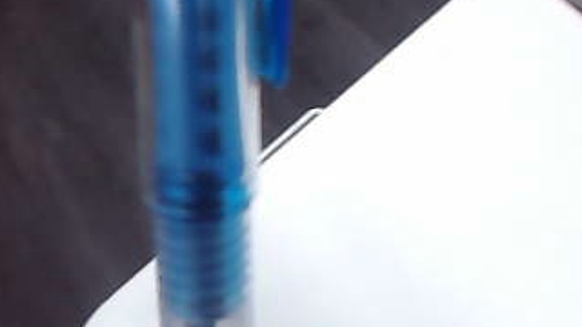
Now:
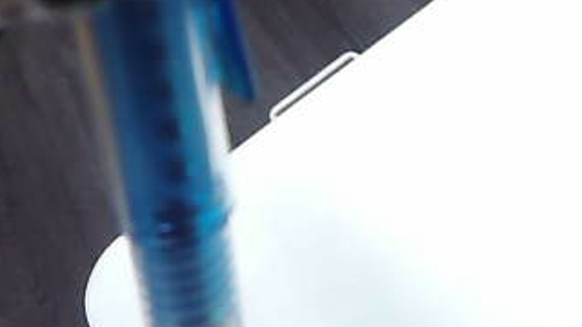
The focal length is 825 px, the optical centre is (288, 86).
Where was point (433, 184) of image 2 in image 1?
[395, 228]
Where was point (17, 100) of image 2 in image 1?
[5, 177]
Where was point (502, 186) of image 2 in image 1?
[460, 225]
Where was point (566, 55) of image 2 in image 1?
[512, 96]
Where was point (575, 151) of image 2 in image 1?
[525, 187]
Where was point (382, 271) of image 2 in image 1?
[352, 316]
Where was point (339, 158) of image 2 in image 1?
[306, 210]
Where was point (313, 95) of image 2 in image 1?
[279, 151]
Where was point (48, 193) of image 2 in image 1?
[40, 267]
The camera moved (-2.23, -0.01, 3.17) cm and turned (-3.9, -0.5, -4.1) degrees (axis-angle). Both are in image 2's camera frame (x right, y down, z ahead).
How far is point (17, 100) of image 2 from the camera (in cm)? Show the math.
In image 1: (5, 177)
Lens distortion: small
Corrected for the turn = (5, 177) rotated by (3.9, 0.5, 4.1) degrees = (10, 100)
Parallax in x = 10 − 17 = -7 px, too small to triangulate
Depth ≈ 195.2 cm
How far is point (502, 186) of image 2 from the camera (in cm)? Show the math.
In image 1: (460, 225)
Lens distortion: small
Corrected for the turn = (460, 225) rotated by (3.9, 0.5, 4.1) degrees = (458, 180)
Parallax in x = 458 − 502 = -44 px
Pixels from centre = 458 − 288 = 170 px
Depth = (focal length × move right − pixels from centre × move ahead) ÷ parallax = (825 × (-2.23) − 170 × 3.17) ÷ (-44) = (-1839.75 − 538.9) ÷ (-44) = -2378.65 ÷ (-44) = 54.1 cm
